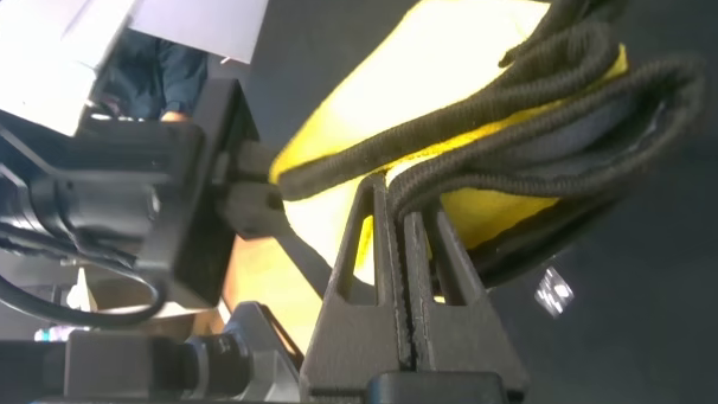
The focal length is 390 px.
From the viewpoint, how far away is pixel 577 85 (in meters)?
0.099

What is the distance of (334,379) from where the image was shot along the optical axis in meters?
0.068

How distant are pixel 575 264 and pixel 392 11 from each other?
0.314 meters

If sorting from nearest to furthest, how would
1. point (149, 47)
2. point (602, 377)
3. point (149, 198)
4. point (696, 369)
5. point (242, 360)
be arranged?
1. point (149, 198)
2. point (696, 369)
3. point (602, 377)
4. point (242, 360)
5. point (149, 47)

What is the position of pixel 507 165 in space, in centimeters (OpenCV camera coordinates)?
(4.1, -1.0, 10.6)

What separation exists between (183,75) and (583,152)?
128.0cm

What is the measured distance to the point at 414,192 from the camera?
0.334 feet

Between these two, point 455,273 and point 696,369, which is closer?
point 455,273

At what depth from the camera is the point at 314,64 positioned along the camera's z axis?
20.20 inches

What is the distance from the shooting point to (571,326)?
268mm

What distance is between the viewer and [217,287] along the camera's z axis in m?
0.183

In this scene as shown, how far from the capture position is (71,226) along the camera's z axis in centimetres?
17.4

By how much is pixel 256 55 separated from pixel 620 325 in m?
0.606

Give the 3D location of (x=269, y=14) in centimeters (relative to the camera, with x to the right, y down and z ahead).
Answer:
(-14.2, -29.8, 61.1)

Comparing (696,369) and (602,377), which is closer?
(696,369)

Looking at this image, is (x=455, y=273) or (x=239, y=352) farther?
(x=239, y=352)

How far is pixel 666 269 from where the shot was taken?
0.231 metres

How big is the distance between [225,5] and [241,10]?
0.025 metres

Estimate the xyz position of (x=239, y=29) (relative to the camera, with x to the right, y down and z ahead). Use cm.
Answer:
(-19.3, -28.1, 62.4)

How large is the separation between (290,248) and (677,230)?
42.1 centimetres

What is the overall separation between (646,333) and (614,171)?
200mm

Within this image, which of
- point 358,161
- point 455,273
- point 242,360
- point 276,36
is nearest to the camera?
point 455,273

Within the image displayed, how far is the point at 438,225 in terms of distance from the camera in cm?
10.0
